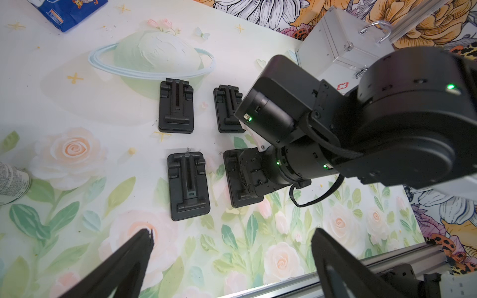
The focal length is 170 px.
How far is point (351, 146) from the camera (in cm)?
13.4
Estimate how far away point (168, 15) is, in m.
0.45
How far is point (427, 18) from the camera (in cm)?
60.0
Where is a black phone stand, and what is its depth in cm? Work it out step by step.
Position in the image: (186, 165)
Edge pixels: (169, 187), (207, 184)
Apparent size = √((207 − 169)² + (187 − 184)²) = 38 px
Physical size ≈ 6.7 cm
Distance from the camera = focal length × physical size ÷ apparent size = 170 × 6.7 ÷ 38 = 30.0 cm
